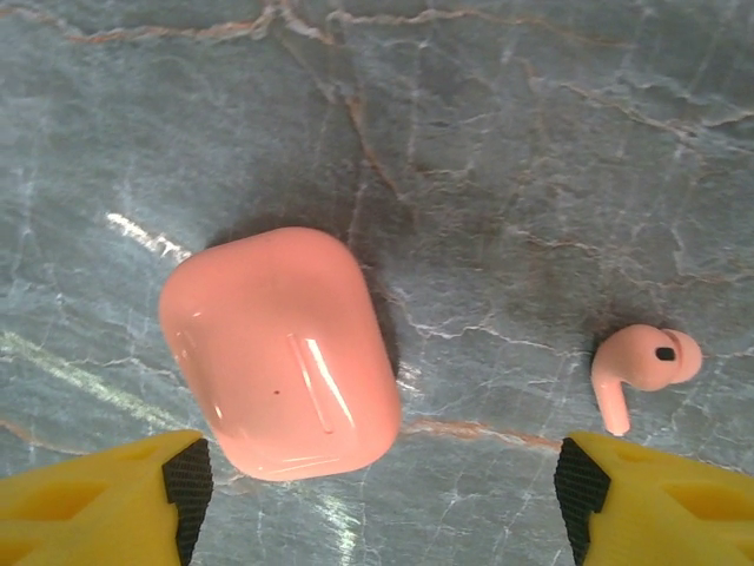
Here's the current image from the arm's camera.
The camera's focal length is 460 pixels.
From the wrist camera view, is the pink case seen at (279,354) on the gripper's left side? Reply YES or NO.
YES

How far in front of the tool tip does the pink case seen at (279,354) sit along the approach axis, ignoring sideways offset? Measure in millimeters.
9

